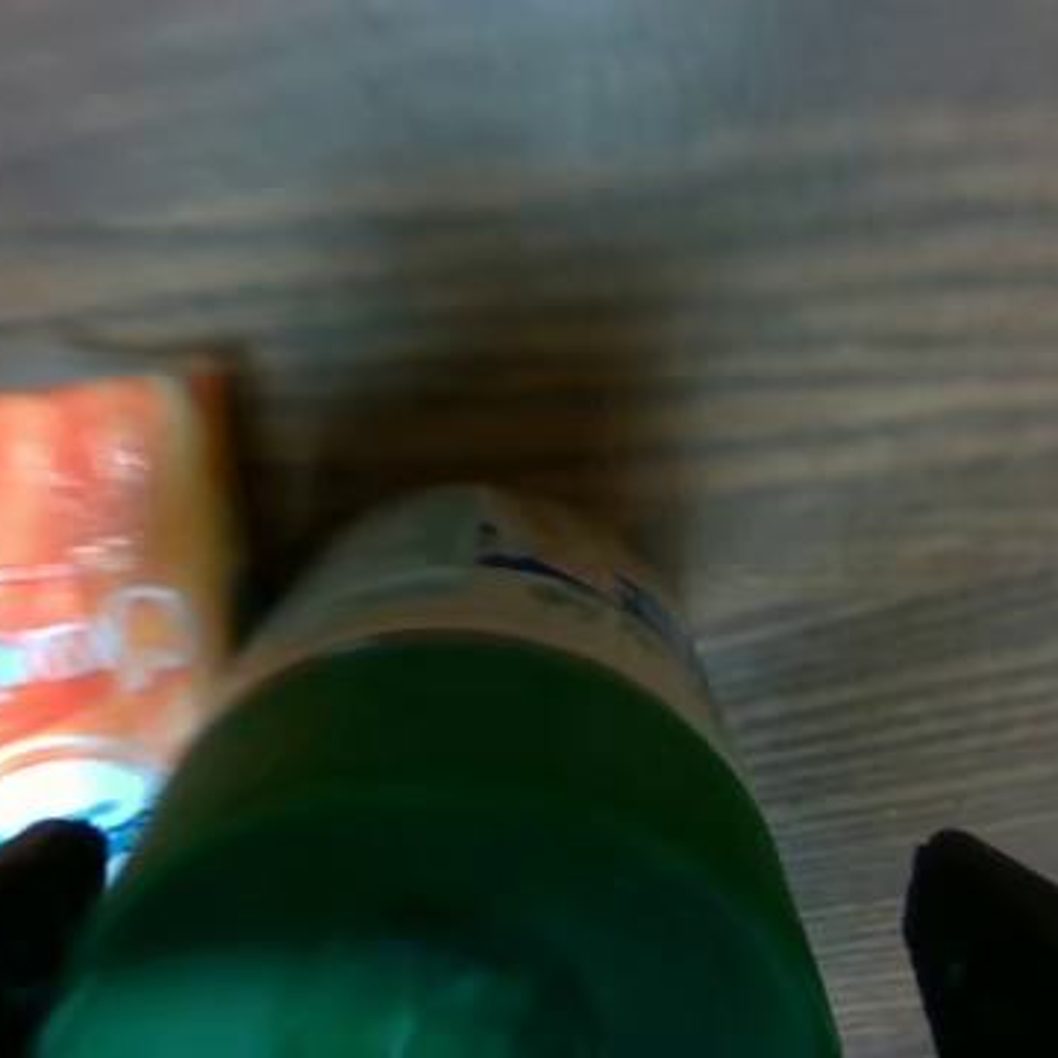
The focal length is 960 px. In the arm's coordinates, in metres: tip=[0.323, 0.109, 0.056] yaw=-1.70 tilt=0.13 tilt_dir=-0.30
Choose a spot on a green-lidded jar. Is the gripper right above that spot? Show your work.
Green-lidded jar: at (451, 871)
Where the gripper would land: (504, 629)
Error right in the image ≈ -0.005 m
Error up in the image ≈ 0.021 m (measured parallel to the ground, though from here the point appears below the landing spot)
Image right, in the arm's axes = (cos(yaw), sin(yaw)) = (cos(-1.70), sin(-1.70)) = (-0.129, -0.992)
Image up, in the arm's axes = (-sin(yaw), cos(yaw)) = (0.992, -0.129)
Move = error right × image right + error up × image up = -0.005 × (-0.129, -0.992) + 0.021 × (0.992, -0.129) = (0.021, 0.002) m
New position = tip + move = (0.323, 0.109) + (0.021, 0.002) = (0.344, 0.111) m
Length of the move = √(0.021² + 0.002²) = 0.021 m
Lined up (within 0.02 m)? 0.021 ≥ 0.02, so no
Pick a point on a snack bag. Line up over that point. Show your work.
Snack bag: at (22, 518)
Where the gripper would land: (504, 629)
Error right in the image ≈ -0.062 m
Error up in the image ≈ 0.026 m
Image right, in the arm's axes = (cos(yaw), sin(yaw)) = (cos(-1.70), sin(-1.70)) = (-0.129, -0.992)
Image up, in the arm's axes = (-sin(yaw), cos(yaw)) = (0.992, -0.129)
Move = error right × image right + error up × image up = -0.062 × (-0.129, -0.992) + 0.026 × (0.992, -0.129) = (0.034, 0.058) m
New position = tip + move = (0.323, 0.109) + (0.034, 0.058) = (0.357, 0.167) m
Length of the move = √(0.034² + 0.058²) = 0.067 m
Lined up to begin with (within 0.02 m)? 0.067 ≥ 0.02, so no
